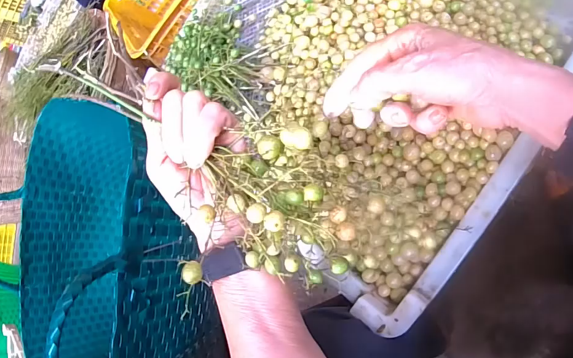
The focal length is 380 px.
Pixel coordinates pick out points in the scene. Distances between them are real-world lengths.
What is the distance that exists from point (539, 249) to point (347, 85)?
529 mm

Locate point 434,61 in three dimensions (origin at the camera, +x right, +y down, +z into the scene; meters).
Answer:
(0.081, -0.070, 0.199)

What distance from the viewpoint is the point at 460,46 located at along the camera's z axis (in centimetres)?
19.5

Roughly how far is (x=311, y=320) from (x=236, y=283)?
0.399 feet

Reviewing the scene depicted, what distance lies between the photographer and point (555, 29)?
0.315 metres

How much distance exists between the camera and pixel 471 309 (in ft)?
2.018

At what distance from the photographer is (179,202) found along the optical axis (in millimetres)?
269

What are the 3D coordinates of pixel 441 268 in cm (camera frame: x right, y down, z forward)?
(15.1, 8.8, 34.3)

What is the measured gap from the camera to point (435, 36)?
20.9 centimetres

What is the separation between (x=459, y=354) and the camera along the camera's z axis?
0.610 meters

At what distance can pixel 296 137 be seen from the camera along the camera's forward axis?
0.452 metres

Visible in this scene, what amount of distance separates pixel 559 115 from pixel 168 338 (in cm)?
64.0

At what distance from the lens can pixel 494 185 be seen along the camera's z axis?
319 mm

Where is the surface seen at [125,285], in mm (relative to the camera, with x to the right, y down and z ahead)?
(-232, 135, 478)

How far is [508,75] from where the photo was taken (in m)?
0.182
